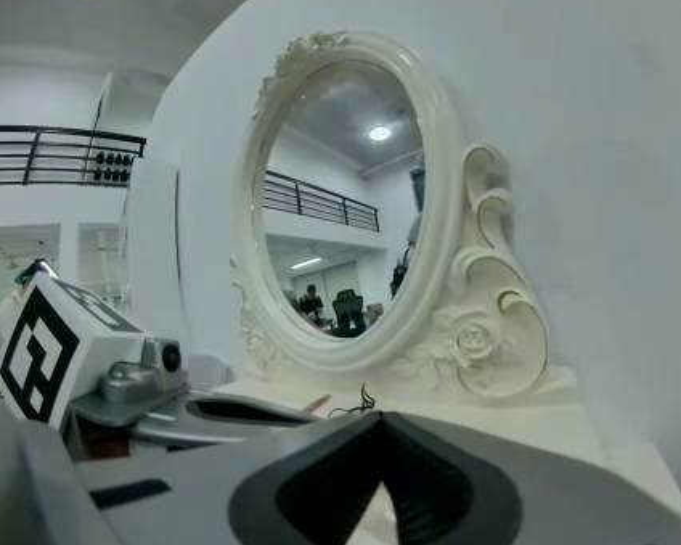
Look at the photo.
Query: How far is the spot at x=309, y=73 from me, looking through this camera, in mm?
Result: 475 mm
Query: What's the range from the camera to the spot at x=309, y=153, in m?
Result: 0.513 m
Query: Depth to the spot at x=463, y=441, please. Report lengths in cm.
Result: 6.6 cm
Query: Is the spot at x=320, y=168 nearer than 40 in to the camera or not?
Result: Yes
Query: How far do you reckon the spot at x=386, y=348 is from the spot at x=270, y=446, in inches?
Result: 11.0 in
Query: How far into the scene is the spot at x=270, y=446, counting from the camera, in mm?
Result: 68 mm
